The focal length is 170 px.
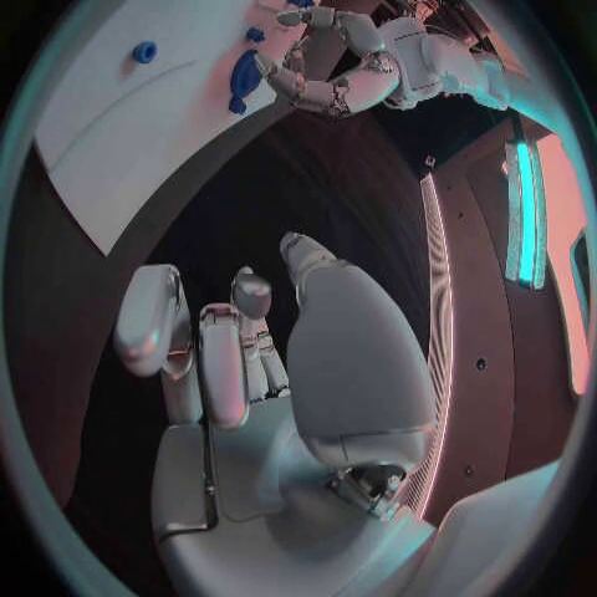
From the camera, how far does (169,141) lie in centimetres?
12.2

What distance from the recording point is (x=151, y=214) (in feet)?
0.525

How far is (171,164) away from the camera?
14.7 cm

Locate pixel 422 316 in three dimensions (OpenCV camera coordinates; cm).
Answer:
(124.4, 15.0, 135.8)

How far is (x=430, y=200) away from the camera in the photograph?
1.838 metres

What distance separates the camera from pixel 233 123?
21.5 centimetres

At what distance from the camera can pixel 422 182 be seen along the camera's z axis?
79.11 inches

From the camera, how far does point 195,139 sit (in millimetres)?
162

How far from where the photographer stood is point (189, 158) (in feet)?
0.572

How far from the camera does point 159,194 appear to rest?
0.158 meters
